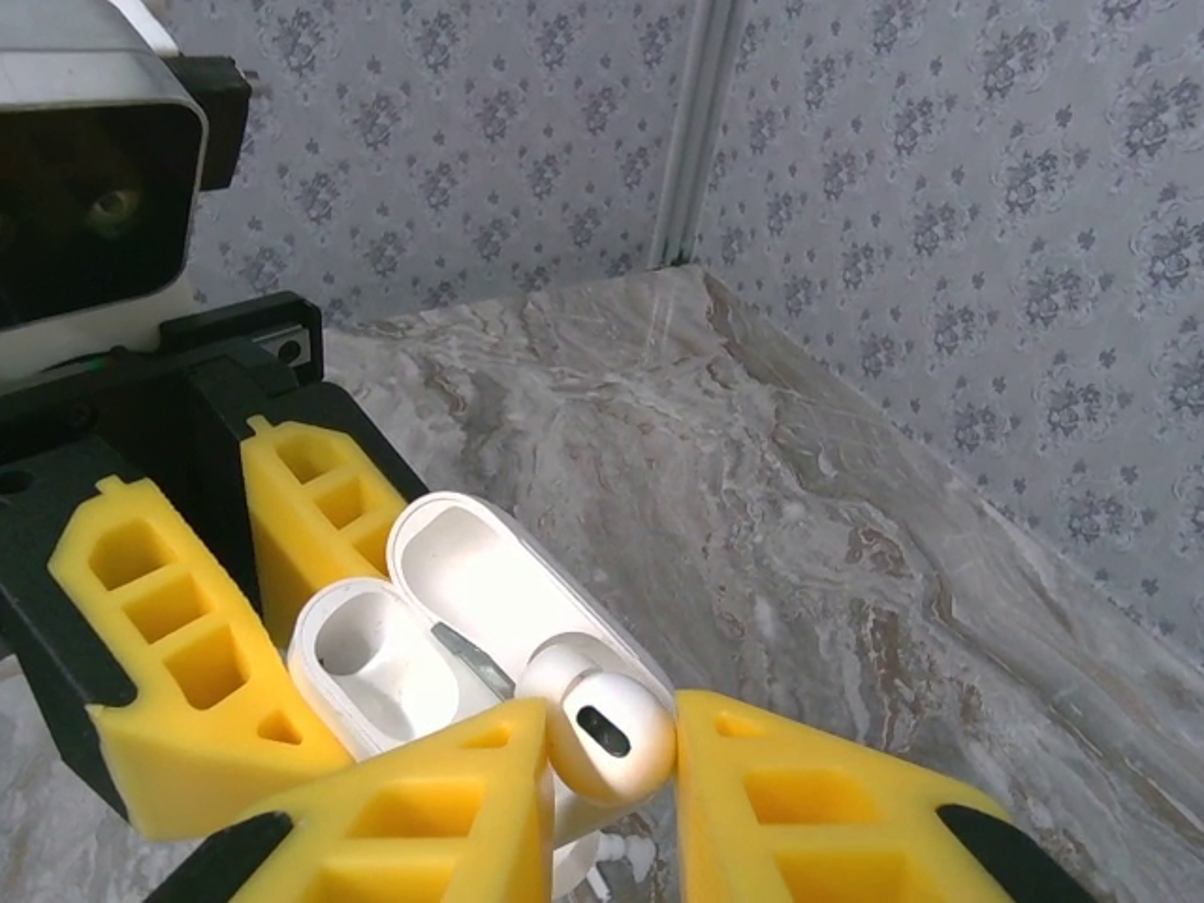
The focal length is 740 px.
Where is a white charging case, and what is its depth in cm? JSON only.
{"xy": [369, 666], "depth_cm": 11.9}
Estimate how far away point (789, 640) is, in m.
0.484
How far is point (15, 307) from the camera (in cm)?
11.0
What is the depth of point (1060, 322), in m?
0.553
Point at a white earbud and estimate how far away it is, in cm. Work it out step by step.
Pixel: (612, 734)
Endpoints: (530, 660), (657, 787)
Apparent size = √((657 - 530)² + (787 - 660)²) = 180 px
Physical size ≈ 2.2 cm
Distance from the camera = focal length × physical size / apparent size = 740 × 2.2 / 180 = 9.0 cm
